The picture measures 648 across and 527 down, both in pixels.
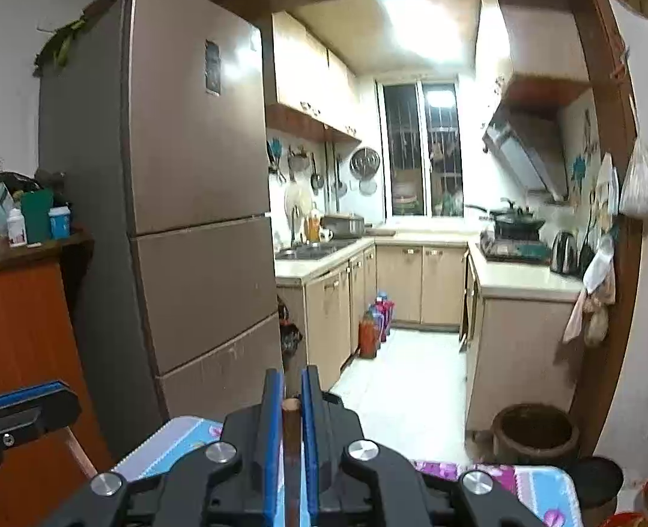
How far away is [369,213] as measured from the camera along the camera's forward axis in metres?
3.429

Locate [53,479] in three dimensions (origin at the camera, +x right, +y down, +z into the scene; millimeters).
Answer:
(-739, 589, 679)

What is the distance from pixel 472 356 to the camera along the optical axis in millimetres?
1770

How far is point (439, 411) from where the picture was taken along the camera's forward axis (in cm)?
187.8

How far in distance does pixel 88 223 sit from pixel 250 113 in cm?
60.2

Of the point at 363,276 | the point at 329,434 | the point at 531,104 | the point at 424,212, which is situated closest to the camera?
the point at 329,434

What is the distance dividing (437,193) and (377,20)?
174.8 cm

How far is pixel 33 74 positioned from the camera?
88.2cm

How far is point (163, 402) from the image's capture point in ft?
2.711

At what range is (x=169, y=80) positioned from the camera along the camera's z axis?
0.789 m

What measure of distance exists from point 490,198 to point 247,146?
8.507 feet

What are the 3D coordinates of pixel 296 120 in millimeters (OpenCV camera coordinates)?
(-160, -927, 2258)

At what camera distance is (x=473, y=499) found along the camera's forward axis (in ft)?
0.189

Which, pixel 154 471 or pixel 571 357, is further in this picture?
pixel 571 357

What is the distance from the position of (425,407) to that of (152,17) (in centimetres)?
213.9

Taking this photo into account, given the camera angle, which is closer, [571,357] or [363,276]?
[571,357]

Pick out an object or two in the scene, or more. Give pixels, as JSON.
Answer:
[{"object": "brown chopstick", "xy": [292, 520]}]

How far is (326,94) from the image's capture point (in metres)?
2.413
